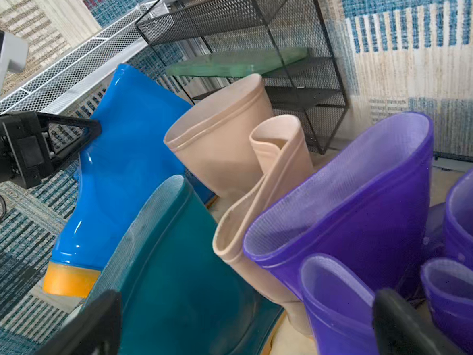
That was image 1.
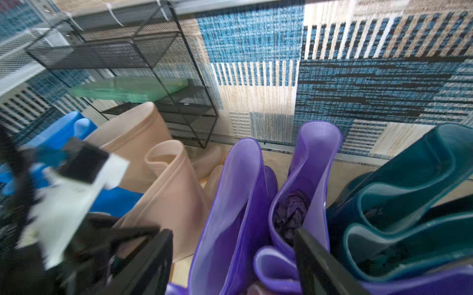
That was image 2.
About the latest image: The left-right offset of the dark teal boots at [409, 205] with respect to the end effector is 170 millimeters to the right.
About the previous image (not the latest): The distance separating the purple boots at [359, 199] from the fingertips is 133 millimeters.
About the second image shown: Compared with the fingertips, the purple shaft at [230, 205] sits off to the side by 6 millimeters to the left.
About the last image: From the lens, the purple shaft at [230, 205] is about 209 millimeters away.
